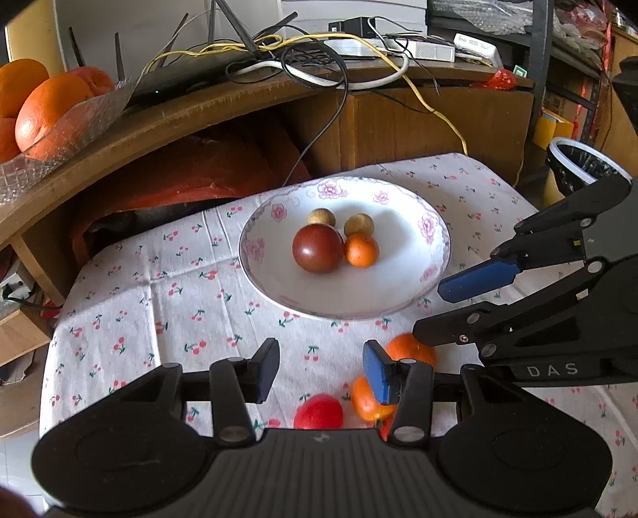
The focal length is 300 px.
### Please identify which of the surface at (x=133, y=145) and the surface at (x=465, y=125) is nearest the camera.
The surface at (x=133, y=145)

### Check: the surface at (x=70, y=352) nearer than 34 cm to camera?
Yes

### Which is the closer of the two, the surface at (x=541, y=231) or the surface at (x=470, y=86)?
The surface at (x=541, y=231)

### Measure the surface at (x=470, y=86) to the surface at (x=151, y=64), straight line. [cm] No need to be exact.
51 cm

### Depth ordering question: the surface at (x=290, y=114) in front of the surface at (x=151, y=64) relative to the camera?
No

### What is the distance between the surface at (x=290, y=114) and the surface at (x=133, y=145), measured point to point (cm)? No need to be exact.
35 cm

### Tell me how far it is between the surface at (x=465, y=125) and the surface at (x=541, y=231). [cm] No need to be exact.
35 cm

